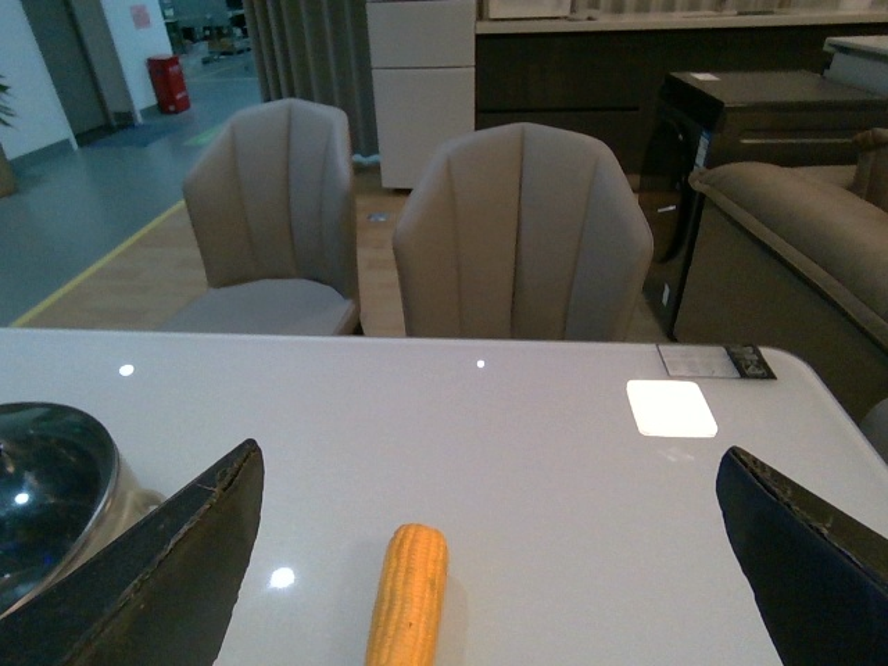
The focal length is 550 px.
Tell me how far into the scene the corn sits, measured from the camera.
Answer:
Roughly 378 millimetres from the viewpoint.
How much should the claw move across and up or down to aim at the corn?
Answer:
Approximately 35 millimetres to the left and 287 millimetres down.
